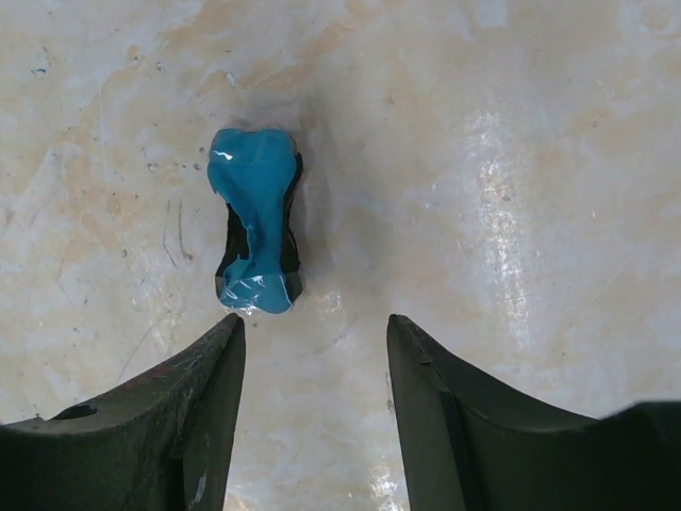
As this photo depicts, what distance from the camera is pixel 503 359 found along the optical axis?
21.1cm

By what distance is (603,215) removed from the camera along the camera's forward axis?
7.54 inches

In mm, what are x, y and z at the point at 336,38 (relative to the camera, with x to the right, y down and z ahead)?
(-2, -86, 182)

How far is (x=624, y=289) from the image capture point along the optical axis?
0.198 meters

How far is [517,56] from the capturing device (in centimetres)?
17.9

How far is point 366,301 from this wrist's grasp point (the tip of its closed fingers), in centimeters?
6.3

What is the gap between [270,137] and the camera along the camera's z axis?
17.3 centimetres

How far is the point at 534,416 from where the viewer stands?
6.8 cm

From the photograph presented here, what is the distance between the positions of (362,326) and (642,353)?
125 millimetres

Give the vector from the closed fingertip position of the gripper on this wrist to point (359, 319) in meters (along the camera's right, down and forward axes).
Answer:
(0.015, 0.008, 0.063)

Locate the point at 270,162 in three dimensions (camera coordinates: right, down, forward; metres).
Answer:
(-0.026, -0.035, 0.172)

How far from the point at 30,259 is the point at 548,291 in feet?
0.789

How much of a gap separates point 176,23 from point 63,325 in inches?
5.99

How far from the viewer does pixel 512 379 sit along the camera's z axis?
213 millimetres

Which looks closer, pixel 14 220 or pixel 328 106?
pixel 328 106

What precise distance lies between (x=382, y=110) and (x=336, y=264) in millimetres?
68

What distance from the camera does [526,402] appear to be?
79 millimetres

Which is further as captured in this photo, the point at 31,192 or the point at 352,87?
the point at 31,192

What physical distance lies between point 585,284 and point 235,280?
0.488ft

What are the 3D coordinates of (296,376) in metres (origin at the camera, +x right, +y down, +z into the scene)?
(-0.021, 0.058, 0.221)

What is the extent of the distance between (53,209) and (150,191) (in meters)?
0.049

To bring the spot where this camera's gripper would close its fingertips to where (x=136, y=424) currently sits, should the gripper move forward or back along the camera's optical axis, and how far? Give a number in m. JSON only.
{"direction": "back", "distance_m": 0.083}

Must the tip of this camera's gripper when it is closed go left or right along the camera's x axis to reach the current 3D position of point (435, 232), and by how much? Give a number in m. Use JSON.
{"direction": "right", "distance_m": 0.047}

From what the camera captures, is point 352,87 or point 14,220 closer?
point 352,87

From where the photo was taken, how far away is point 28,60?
0.633 feet
